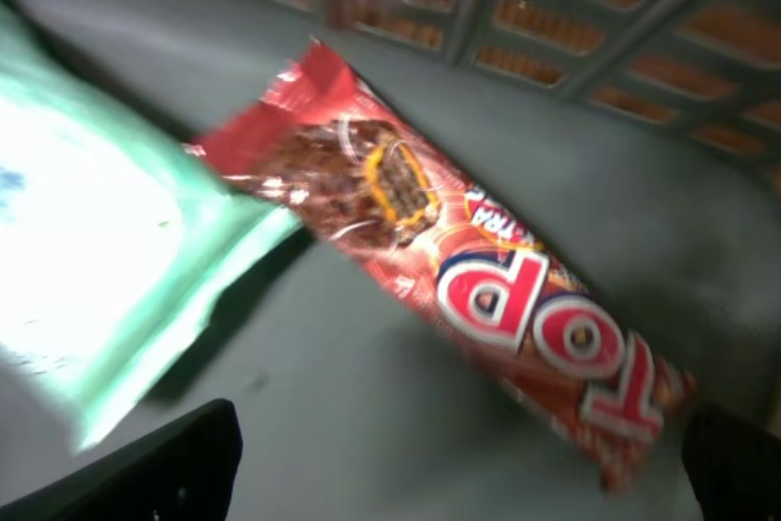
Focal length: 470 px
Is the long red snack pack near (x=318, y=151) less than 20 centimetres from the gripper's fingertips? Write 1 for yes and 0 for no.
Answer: 1
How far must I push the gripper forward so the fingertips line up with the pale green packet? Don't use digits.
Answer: Four centimetres.
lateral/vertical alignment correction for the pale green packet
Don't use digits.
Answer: Left nine centimetres / up two centimetres.
